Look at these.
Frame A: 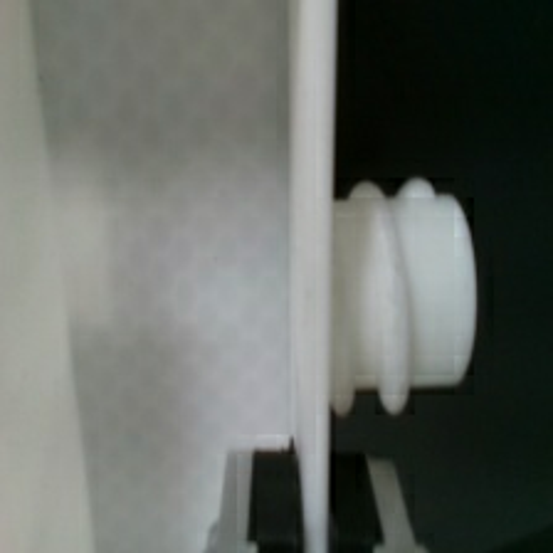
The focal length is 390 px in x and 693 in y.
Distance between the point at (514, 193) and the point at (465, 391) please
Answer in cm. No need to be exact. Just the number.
3
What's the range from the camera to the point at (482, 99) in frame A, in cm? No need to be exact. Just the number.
10
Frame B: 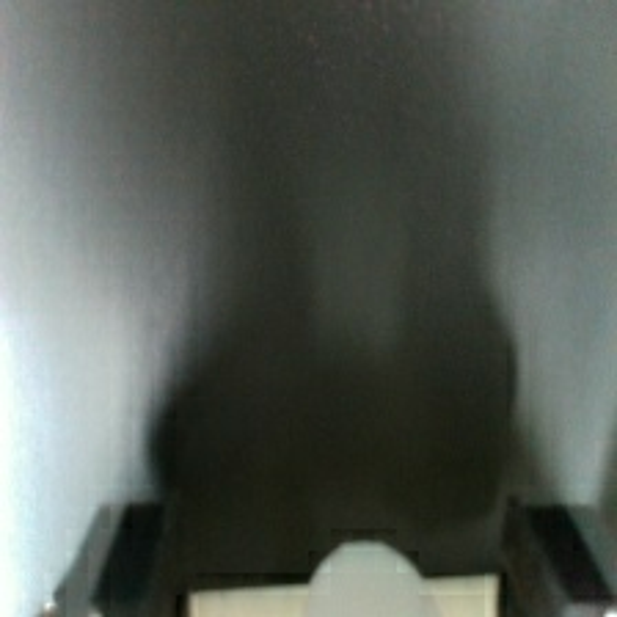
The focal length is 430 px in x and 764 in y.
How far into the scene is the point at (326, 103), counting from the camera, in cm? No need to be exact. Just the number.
7
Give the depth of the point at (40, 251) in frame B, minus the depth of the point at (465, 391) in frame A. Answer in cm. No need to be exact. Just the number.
-4
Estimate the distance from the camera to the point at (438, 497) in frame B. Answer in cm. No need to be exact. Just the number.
9
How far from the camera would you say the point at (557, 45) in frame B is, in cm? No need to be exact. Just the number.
7
